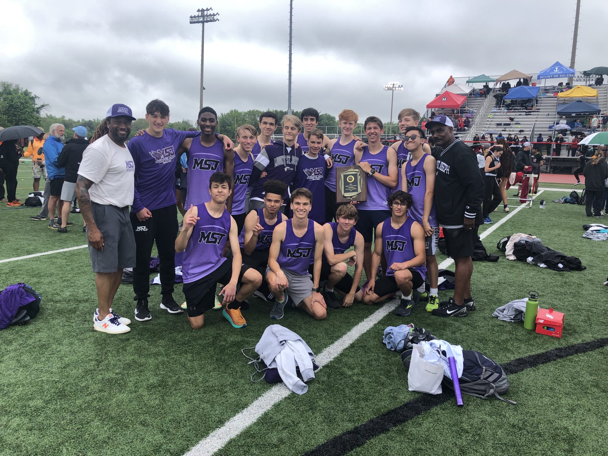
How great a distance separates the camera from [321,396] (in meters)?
3.08

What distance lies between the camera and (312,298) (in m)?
4.59

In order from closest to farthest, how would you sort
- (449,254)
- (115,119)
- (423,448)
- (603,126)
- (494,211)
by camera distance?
(423,448) < (115,119) < (449,254) < (494,211) < (603,126)

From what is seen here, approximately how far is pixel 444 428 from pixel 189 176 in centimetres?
365

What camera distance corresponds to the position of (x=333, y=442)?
8.44 ft

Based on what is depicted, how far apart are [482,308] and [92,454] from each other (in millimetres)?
4304

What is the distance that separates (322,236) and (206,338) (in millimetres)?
1682

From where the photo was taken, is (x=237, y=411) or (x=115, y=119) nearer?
(x=237, y=411)

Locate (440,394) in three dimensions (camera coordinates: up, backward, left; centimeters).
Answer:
(-132, -314, -108)

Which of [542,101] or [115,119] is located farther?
[542,101]

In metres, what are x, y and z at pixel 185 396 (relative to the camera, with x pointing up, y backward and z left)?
(-1.29, -3.03, 0.90)

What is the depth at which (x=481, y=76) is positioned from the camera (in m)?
44.5

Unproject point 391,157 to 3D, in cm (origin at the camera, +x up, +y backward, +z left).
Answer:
(92, -516, -114)

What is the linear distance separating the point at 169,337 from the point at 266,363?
1.26 m

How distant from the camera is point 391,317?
4.65 metres

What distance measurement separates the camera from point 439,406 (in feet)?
9.78

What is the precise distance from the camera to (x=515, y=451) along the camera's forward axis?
8.22 feet

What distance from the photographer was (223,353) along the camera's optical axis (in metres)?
3.72

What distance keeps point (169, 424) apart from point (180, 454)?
0.32 metres

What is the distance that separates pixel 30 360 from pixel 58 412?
99cm

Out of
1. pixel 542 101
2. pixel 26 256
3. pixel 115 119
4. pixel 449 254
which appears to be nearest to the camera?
pixel 115 119

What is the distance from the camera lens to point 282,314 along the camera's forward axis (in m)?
4.60

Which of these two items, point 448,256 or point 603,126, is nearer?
point 448,256
